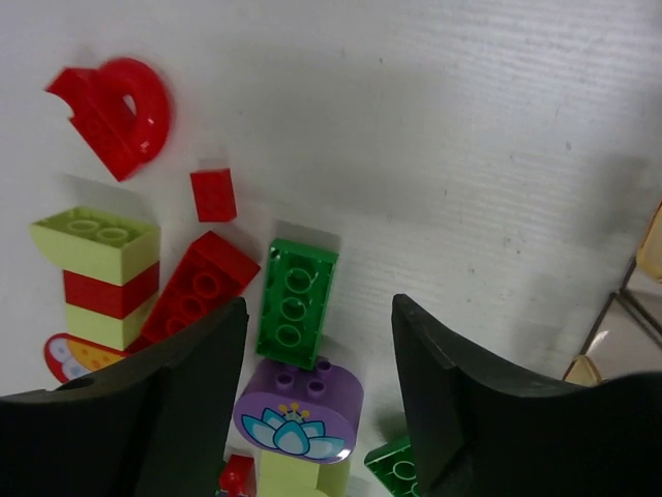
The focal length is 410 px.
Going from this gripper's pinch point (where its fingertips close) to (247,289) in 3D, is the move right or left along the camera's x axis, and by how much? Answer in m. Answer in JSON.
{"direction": "left", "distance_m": 0.039}

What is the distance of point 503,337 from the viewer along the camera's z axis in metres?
0.195

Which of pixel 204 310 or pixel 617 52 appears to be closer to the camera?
pixel 617 52

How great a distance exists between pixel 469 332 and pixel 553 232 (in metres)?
0.061

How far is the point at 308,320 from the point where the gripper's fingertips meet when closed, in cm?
5.2

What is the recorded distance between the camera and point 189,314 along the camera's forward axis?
200 mm

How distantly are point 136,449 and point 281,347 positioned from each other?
14.2 cm

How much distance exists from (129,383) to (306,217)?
0.128 m

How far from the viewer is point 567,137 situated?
158 mm

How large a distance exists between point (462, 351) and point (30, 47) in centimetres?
22.5

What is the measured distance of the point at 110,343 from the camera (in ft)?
0.669

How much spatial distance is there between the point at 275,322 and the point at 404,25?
0.466 feet

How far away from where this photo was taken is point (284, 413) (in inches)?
7.82

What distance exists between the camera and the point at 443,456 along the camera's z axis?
0.082 meters

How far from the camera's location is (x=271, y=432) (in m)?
0.205

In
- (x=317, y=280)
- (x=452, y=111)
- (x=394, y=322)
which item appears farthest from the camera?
(x=317, y=280)

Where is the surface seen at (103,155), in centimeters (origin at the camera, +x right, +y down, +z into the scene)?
(-10.2, -4.2, 18.0)

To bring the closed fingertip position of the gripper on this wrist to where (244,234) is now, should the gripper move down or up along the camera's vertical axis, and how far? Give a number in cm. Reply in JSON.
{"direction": "up", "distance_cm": 2.8}

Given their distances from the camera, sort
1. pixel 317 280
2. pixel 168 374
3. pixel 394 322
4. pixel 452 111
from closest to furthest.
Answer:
pixel 168 374 → pixel 394 322 → pixel 452 111 → pixel 317 280

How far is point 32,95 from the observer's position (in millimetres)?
195

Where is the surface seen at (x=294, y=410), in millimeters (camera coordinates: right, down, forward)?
(-19, 77, 197)

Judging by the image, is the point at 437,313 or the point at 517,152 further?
the point at 437,313

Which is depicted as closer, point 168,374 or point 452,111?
point 168,374

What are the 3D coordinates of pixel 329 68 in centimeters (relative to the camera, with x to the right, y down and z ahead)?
(-0.1, -7.4, 16.5)

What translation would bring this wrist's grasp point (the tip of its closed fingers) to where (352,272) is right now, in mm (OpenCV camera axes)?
(14, -9, 49)

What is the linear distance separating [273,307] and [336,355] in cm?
4.5

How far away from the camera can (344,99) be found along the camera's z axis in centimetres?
16.9
